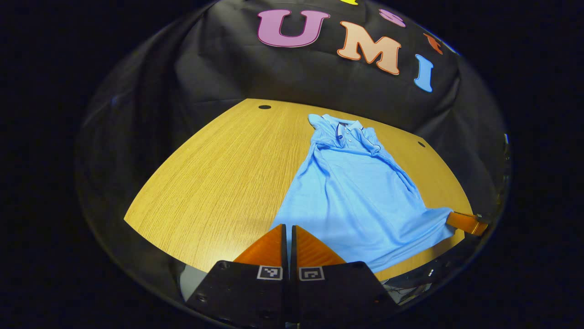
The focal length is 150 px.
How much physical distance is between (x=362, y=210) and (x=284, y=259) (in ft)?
0.607

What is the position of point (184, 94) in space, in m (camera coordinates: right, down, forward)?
(-0.553, -0.418, 0.504)

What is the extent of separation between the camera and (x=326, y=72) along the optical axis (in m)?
0.489

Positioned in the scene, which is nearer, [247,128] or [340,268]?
[340,268]

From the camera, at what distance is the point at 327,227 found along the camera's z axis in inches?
7.51

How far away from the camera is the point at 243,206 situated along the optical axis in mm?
203

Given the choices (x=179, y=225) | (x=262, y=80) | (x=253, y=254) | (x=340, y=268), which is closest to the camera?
(x=340, y=268)

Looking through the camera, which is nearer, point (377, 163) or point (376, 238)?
point (376, 238)

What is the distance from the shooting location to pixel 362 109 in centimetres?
59.8

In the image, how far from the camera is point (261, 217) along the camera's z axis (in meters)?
0.194

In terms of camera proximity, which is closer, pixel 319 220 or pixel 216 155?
pixel 319 220

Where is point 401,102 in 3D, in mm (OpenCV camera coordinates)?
(555, -369, 513)

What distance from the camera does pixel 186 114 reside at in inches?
22.76

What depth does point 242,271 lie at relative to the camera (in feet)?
0.192

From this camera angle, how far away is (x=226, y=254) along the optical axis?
0.141 m

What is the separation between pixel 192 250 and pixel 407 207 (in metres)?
0.389

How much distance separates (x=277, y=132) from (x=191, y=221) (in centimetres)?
31.5

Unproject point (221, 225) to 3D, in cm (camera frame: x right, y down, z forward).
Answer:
(-9.9, 9.2, 17.2)

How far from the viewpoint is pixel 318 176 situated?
0.888 feet

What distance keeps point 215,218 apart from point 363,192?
25.8 centimetres

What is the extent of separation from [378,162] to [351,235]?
0.786 feet

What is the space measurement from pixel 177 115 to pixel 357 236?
928 mm

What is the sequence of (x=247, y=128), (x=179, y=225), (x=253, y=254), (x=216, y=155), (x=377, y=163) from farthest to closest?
(x=247, y=128) > (x=377, y=163) > (x=216, y=155) > (x=179, y=225) > (x=253, y=254)
